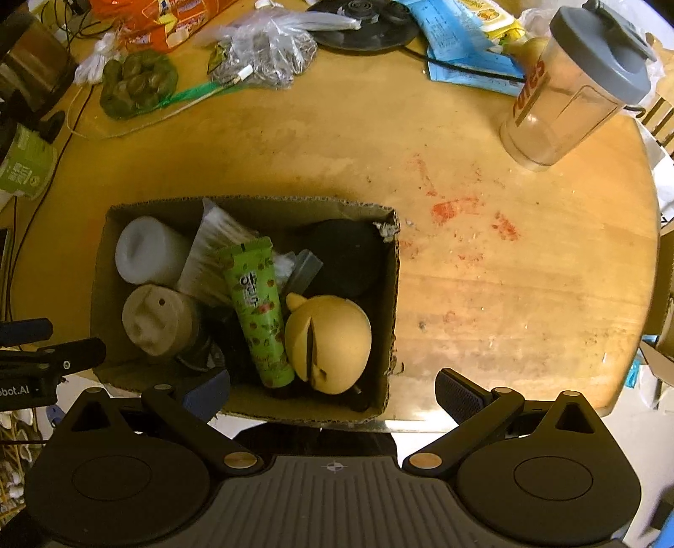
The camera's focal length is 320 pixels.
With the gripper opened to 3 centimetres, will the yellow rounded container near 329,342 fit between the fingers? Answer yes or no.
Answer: No
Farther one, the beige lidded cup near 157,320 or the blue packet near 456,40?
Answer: Probably the blue packet.
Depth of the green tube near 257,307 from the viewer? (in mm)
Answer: 198 millimetres or so.
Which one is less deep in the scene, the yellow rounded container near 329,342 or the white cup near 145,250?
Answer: The yellow rounded container is closer to the camera.
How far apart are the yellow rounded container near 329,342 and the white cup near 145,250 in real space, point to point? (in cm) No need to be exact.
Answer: approx 16 centimetres
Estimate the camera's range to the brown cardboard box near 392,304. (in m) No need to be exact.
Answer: The brown cardboard box near 392,304 sits about 0.19 metres away.
